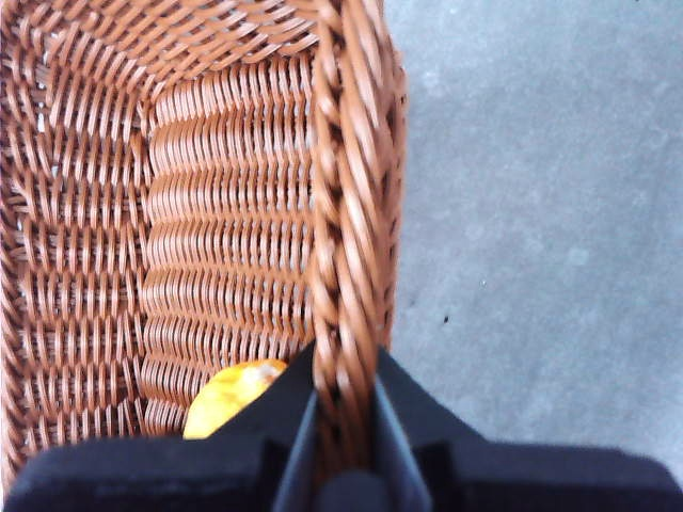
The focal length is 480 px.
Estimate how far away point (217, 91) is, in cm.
21.9
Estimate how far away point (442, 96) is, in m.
0.340
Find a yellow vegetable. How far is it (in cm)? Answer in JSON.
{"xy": [238, 384], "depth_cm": 17.4}
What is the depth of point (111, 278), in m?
0.243
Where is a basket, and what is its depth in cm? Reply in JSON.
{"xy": [203, 152], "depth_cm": 22.4}
